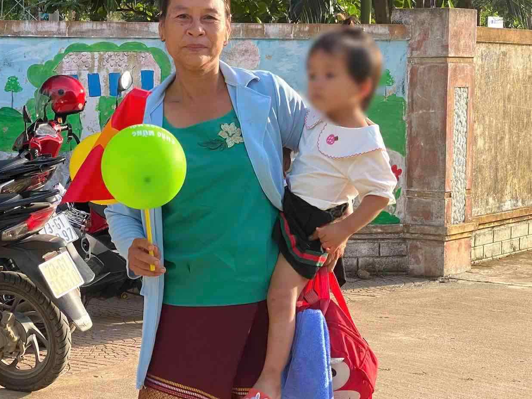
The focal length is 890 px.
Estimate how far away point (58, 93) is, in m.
6.03
